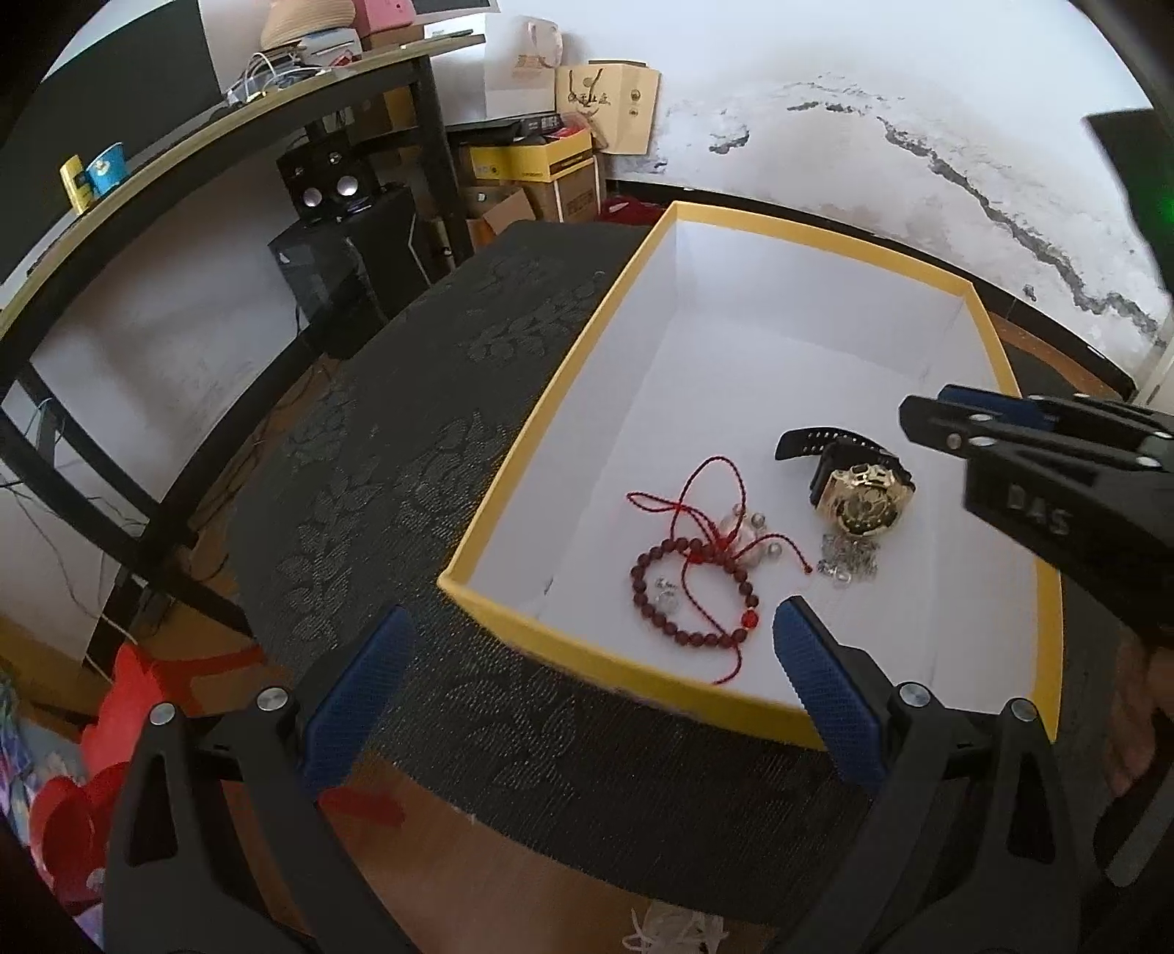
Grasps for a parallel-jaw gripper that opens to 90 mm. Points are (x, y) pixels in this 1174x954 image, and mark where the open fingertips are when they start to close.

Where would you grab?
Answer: [[814, 426], [892, 538]]

